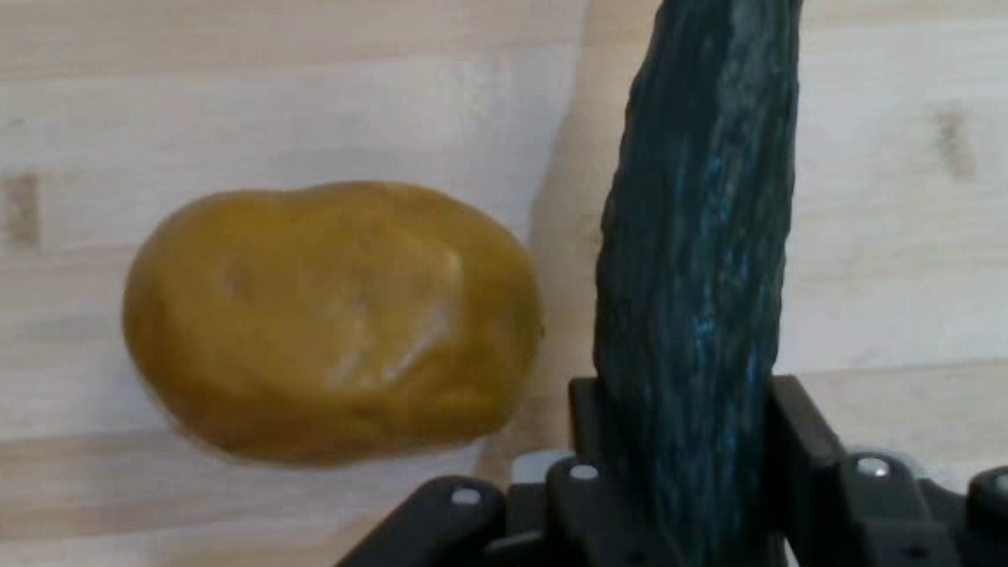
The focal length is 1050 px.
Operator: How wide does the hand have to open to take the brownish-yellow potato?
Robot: 0.060 m.
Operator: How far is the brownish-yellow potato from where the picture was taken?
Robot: 0.214 m.
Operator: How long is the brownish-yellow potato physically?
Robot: 0.090 m.
